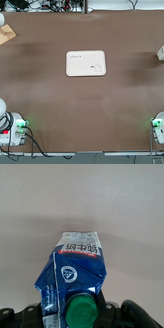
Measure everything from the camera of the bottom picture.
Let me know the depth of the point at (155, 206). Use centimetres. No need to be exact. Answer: 30 centimetres.
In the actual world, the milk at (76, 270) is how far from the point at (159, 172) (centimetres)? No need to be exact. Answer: 29 centimetres.
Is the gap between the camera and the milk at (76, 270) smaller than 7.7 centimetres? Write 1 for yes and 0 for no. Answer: 0
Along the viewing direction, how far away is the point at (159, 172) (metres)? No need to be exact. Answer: 0.28 metres.
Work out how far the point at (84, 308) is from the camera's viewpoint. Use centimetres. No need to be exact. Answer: 12 centimetres.
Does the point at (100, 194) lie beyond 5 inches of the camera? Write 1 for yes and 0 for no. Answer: 1
